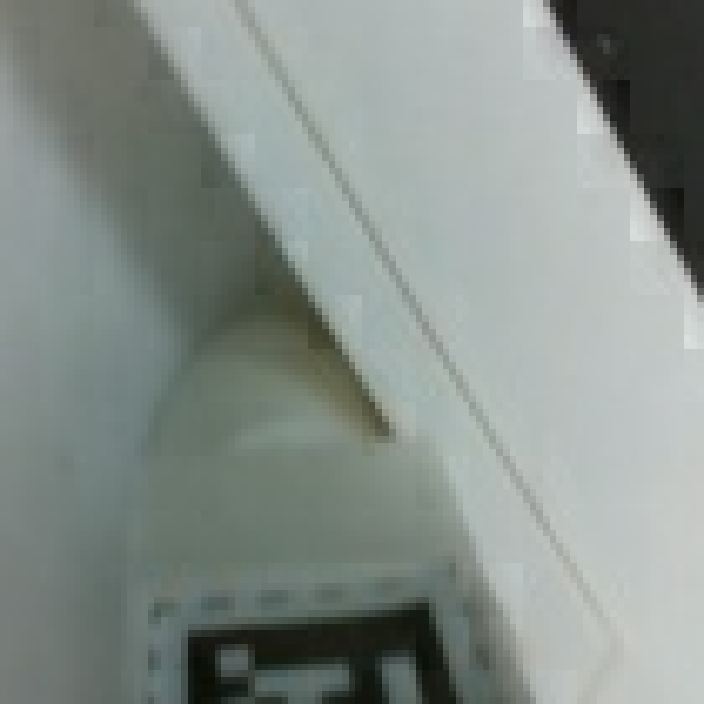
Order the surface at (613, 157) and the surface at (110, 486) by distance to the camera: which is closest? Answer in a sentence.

Of the surface at (613, 157) and the surface at (110, 486), the camera is closer to the surface at (613, 157).

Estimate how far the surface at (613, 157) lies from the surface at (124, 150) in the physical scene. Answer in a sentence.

Measured in 3D, the distance from the surface at (124, 150) to the surface at (613, 157) is 56 millimeters.

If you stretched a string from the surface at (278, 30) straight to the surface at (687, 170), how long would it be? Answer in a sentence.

The surface at (278, 30) and the surface at (687, 170) sit about 65 millimeters from each other.

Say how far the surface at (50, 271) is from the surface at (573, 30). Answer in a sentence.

The actual distance between the surface at (50, 271) and the surface at (573, 30) is close to 67 millimeters.

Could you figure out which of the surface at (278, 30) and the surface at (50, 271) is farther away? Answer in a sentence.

Measured from the camera, the farther of the surface at (278, 30) and the surface at (50, 271) is the surface at (50, 271).

